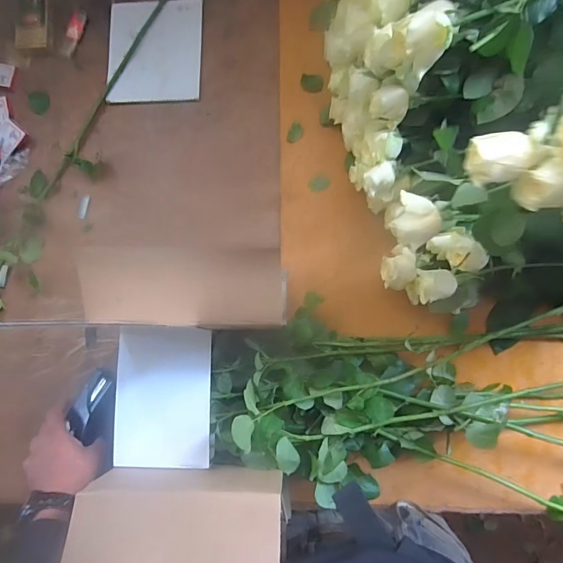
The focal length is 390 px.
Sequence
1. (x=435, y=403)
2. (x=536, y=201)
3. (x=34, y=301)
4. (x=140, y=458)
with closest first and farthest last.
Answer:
(x=536, y=201), (x=140, y=458), (x=435, y=403), (x=34, y=301)

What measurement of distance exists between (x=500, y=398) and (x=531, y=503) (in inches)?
6.06

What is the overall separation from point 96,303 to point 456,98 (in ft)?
1.583

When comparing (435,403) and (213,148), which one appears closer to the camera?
(435,403)

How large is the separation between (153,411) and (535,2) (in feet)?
2.058

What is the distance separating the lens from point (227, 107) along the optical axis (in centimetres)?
63.0

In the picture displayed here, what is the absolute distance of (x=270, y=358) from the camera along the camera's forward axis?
1.738 feet

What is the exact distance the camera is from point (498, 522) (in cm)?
121.8

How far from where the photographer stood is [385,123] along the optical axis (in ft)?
1.698

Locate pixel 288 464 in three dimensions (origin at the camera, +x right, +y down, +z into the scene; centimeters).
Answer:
(0.6, 22.3, 47.4)

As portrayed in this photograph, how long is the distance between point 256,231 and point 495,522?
47.87 inches

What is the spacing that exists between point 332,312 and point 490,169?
1.085 ft

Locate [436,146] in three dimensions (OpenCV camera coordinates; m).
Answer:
(0.194, -0.171, 0.514)

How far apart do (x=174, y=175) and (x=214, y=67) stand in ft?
0.639

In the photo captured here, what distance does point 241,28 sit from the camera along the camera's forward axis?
64.2 centimetres

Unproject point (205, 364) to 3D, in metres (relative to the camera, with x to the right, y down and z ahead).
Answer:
(-0.099, 0.107, 0.493)

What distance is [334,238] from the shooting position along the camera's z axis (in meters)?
0.606

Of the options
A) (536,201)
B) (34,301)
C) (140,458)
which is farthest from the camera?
(34,301)

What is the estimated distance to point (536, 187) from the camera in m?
0.325

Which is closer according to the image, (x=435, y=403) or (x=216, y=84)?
(x=435, y=403)

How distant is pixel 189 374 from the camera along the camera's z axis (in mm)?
491

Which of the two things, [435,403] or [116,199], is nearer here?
[435,403]

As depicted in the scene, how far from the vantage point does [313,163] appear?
24.12 inches
